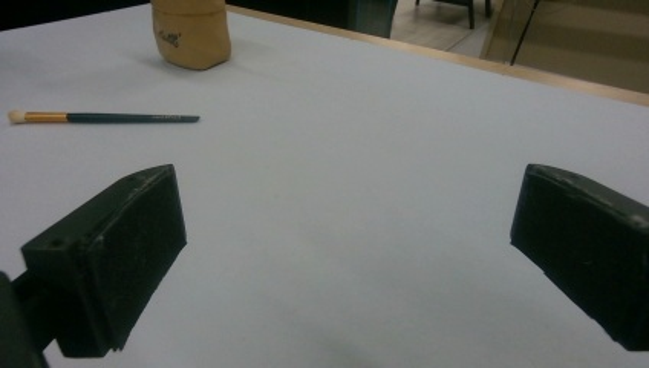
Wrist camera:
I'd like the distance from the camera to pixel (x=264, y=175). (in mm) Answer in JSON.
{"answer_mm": 234}

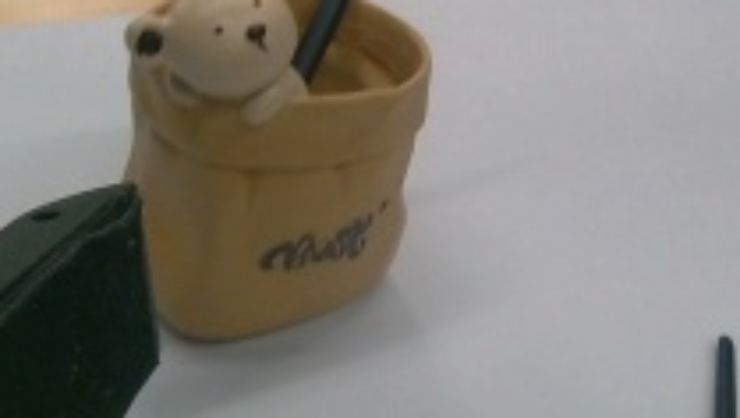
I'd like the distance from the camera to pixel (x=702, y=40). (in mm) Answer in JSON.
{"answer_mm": 455}

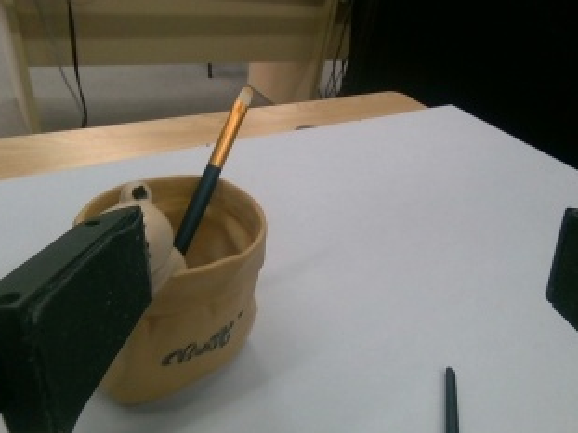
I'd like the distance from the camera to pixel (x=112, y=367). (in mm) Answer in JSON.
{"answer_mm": 169}

